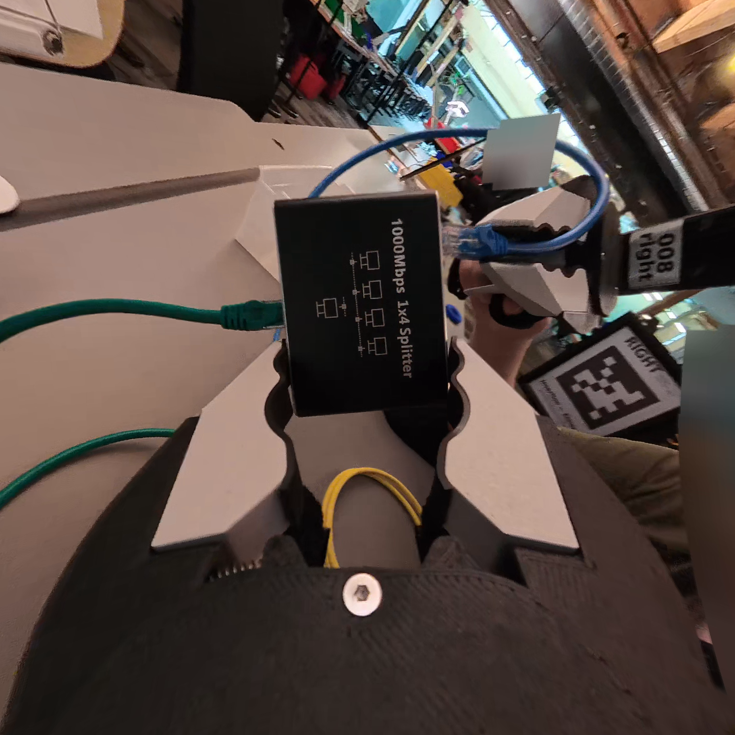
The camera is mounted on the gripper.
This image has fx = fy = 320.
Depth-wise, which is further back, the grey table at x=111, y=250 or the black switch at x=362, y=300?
The grey table

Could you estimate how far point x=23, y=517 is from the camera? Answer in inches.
7.1 inches

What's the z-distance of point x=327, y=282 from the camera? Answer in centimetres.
12.3 centimetres

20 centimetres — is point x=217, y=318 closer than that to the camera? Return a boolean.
True

